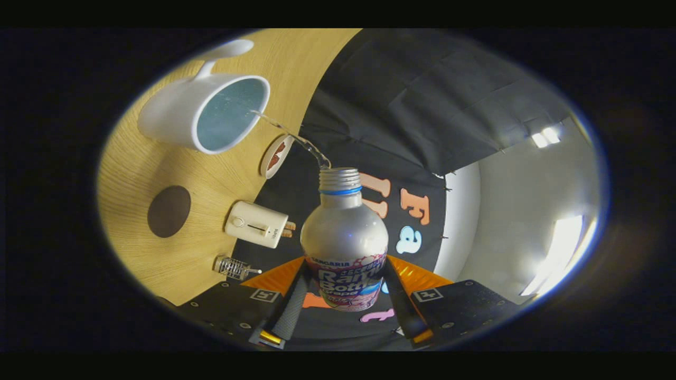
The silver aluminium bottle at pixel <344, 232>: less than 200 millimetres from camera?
yep
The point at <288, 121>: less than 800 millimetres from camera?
yep
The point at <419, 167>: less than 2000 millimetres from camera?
yep
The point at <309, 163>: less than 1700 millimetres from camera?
yep
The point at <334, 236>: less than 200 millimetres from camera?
yep
